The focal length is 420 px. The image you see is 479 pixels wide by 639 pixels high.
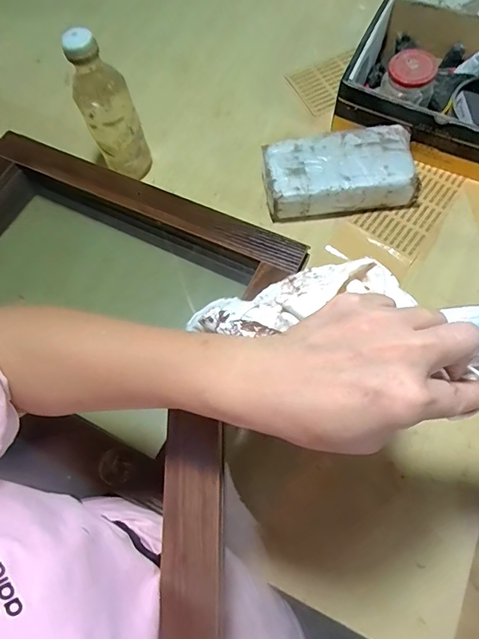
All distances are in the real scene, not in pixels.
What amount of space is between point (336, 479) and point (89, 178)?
0.509 m

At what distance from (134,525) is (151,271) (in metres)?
0.353

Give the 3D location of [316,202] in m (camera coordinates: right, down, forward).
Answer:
(0.109, -0.165, 0.592)

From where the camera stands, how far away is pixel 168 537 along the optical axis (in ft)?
1.025

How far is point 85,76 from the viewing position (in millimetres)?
524

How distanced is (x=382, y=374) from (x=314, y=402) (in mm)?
37

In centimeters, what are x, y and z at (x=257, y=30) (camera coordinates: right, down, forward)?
(3.5, -58.2, 84.4)

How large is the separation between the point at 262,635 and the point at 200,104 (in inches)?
28.69

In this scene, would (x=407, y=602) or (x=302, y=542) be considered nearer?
(x=407, y=602)

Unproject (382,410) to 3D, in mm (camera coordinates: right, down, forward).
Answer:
(70, 45, 206)

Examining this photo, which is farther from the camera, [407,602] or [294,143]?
[294,143]

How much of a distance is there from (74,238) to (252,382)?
0.479m

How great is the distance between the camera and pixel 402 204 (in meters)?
0.621

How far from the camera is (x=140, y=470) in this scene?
43.1cm

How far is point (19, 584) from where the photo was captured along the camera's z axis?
214mm

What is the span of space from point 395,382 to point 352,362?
0.024m

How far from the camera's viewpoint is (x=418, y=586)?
43.5 centimetres

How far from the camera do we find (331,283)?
27.6 centimetres

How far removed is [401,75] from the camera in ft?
1.909

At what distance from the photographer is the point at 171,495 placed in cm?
31.5

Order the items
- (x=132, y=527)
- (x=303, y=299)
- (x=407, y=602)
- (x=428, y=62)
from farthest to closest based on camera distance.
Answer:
(x=428, y=62)
(x=407, y=602)
(x=132, y=527)
(x=303, y=299)

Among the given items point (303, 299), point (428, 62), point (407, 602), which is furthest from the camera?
point (428, 62)

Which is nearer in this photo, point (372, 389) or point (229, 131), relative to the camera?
point (372, 389)
